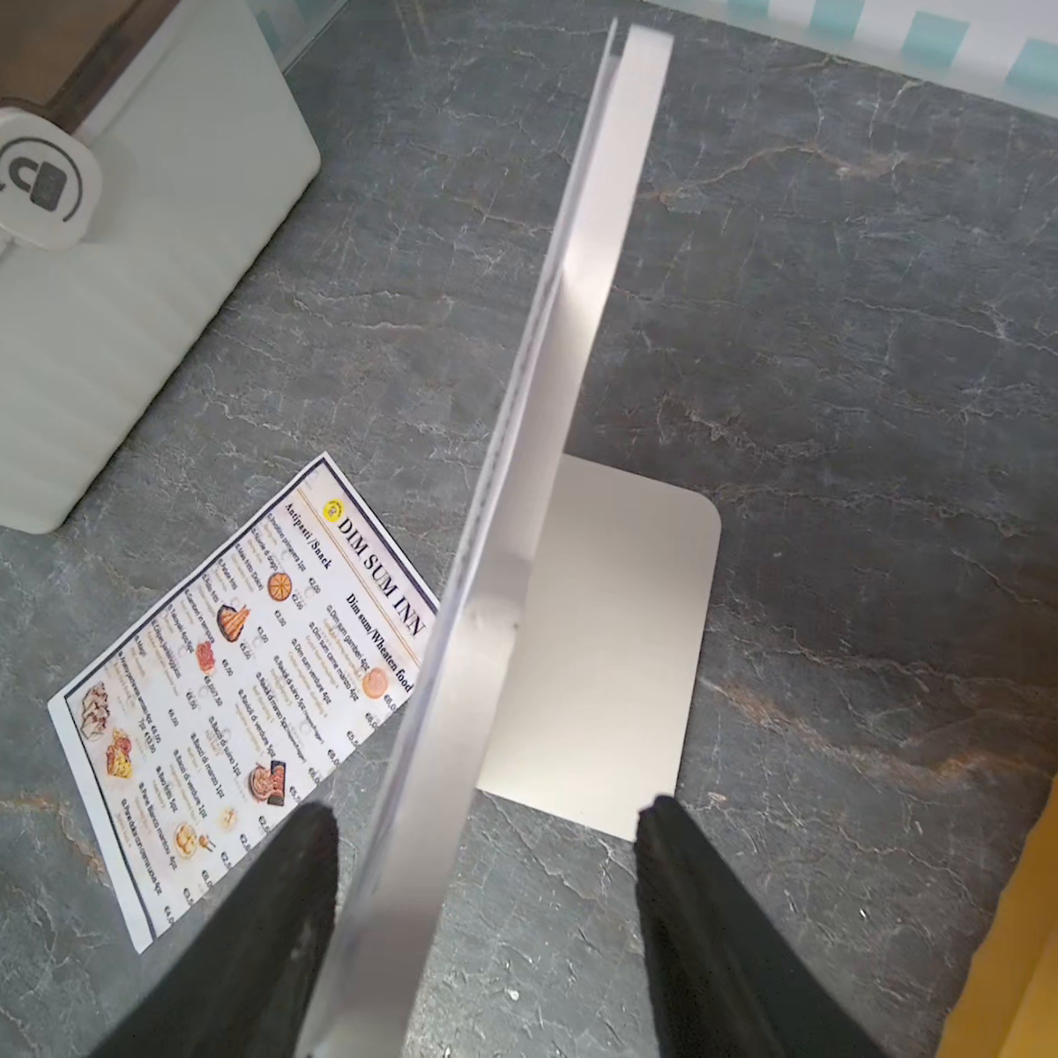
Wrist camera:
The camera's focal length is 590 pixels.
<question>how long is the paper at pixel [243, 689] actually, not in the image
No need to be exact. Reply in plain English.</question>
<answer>Probably 0.21 m.</answer>
